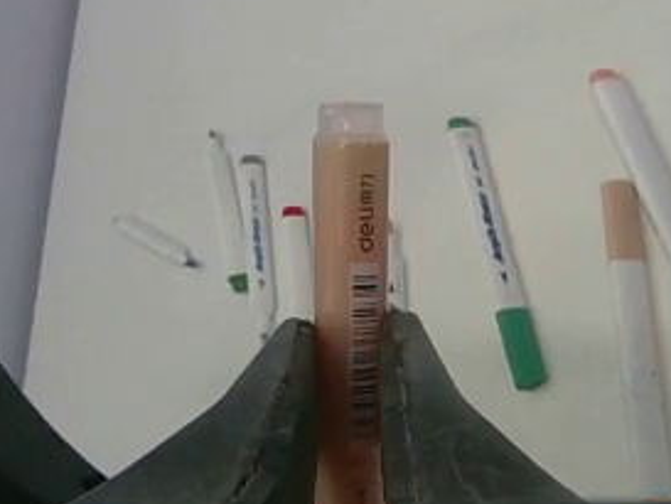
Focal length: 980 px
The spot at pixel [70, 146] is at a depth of 77.7 cm.
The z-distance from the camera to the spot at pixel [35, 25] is 81.8 cm.
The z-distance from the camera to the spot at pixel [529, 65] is 39.5 cm.
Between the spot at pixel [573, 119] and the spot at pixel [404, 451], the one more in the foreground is the spot at pixel [404, 451].
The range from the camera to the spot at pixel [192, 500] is 8.2 cm.
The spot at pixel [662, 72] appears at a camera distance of 34.2 cm.
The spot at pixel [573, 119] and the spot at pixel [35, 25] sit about 58.0 cm from each other.
